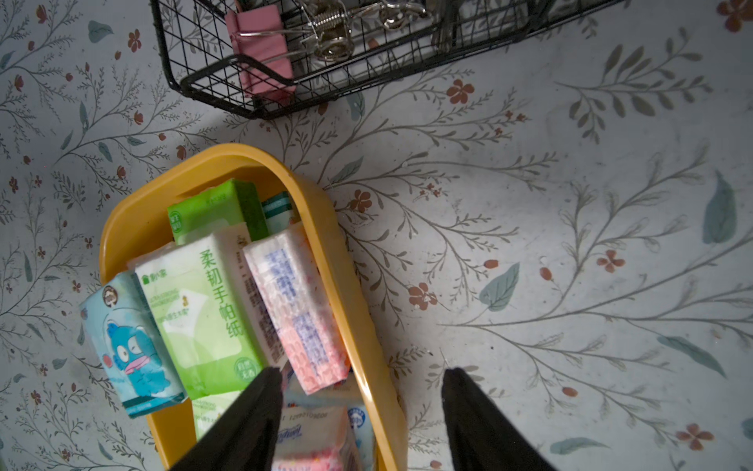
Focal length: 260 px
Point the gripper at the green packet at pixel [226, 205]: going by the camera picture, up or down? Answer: up
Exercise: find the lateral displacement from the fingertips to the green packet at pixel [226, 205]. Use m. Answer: left: 0.083 metres
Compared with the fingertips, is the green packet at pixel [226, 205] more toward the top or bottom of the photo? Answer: top
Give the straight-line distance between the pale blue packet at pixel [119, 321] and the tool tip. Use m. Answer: about 0.145 metres
